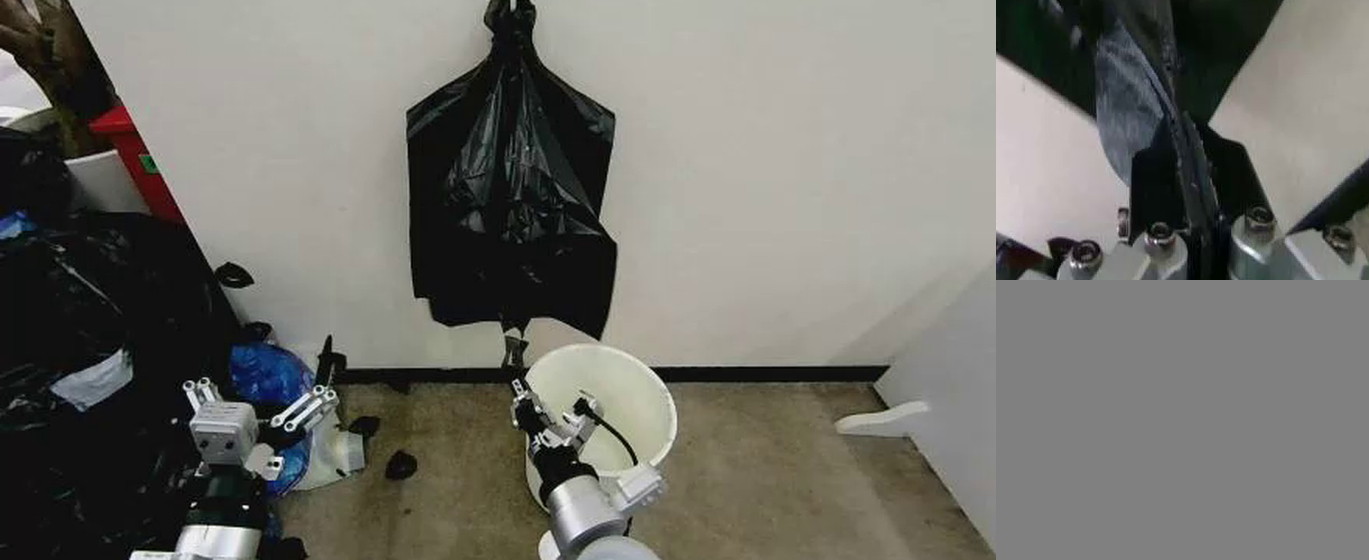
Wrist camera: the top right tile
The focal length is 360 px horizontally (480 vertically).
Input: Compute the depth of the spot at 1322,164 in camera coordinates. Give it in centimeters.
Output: 52.4
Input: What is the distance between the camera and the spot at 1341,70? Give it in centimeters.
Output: 44.5
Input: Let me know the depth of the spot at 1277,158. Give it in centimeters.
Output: 52.0
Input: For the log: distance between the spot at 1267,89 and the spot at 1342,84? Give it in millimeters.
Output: 87
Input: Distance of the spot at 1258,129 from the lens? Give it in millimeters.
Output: 493
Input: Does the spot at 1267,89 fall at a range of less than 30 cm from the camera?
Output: no
